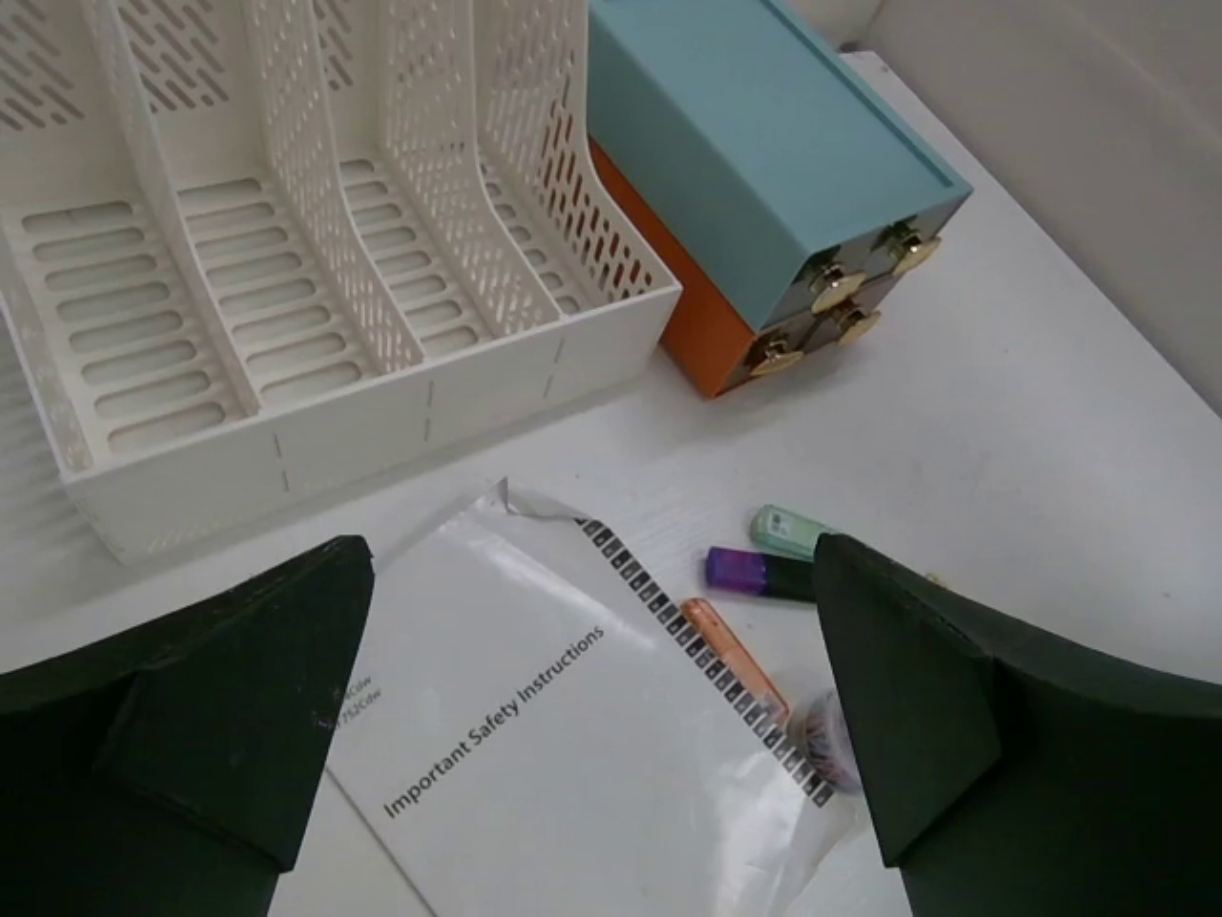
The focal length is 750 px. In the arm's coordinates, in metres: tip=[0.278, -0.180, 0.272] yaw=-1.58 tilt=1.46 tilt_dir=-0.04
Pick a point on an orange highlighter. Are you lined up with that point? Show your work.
Orange highlighter: pixel (701, 616)
Going straight down, the gripper lands at: (469, 782)
Gap right in the picture ≈ 0.122 m
Gap up in the picture ≈ 0.093 m
Picture right, in the arm's axes = (cos(yaw), sin(yaw)) = (cos(-1.58), sin(-1.58)) = (-0.009, -1.000)
Picture up, in the arm's axes = (-sin(yaw), cos(yaw)) = (1.000, -0.009)
Move = gap right × picture right + gap up × picture up = 0.122 × (-0.009, -1.000) + 0.093 × (1.000, -0.009) = (0.092, -0.123) m
Target = tip + move = (0.278, -0.180) + (0.092, -0.123) = (0.370, -0.303) m
Distance to move = √(0.092² + (-0.123)²) = 0.154 m
Lined up (within 0.02 m)? 0.154 ≥ 0.02, so no
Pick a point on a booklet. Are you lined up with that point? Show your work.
Booklet: pixel (548, 749)
Going straight down, the gripper lands at: (469, 782)
Gap right in the picture ≈ 0.039 m
Gap up in the picture ≈ 0.017 m
Picture right, in the arm's axes = (cos(yaw), sin(yaw)) = (cos(-1.58), sin(-1.58)) = (-0.009, -1.000)
Picture up, in the arm's axes = (-sin(yaw), cos(yaw)) = (1.000, -0.009)
Move = gap right × picture right + gap up × picture up = 0.039 × (-0.009, -1.000) + 0.017 × (1.000, -0.009) = (0.017, -0.039) m
Target = tip + move = (0.278, -0.180) + (0.017, -0.039) = (0.295, -0.219) m
Distance to move = √(0.017² + (-0.039)²) = 0.043 m
Lined up (within 0.02 m)? 0.043 ≥ 0.02, so no
